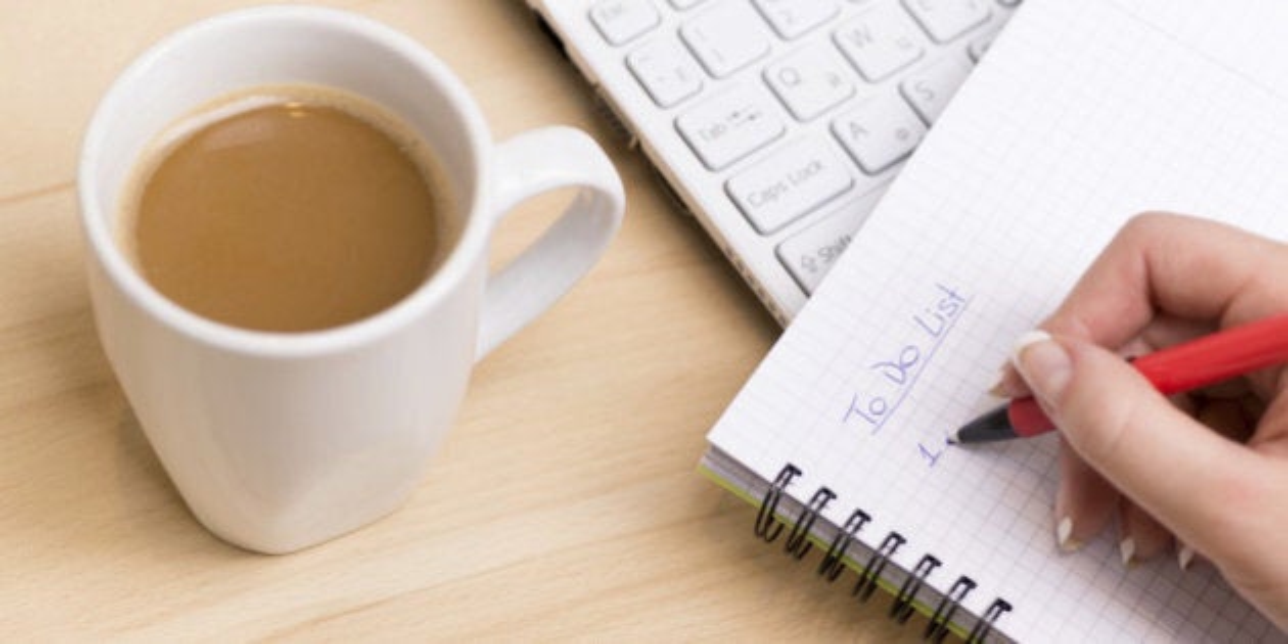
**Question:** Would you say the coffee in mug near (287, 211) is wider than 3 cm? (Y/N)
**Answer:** Y

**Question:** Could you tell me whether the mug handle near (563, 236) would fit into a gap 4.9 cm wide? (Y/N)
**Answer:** Y

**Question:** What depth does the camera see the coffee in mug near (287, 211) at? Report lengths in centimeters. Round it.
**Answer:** 49 cm

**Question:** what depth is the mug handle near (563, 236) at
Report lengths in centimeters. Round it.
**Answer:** 52 cm

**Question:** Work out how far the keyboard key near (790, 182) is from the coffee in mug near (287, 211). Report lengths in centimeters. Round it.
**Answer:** 13 cm

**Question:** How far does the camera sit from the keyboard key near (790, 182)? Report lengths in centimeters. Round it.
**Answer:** 57 cm

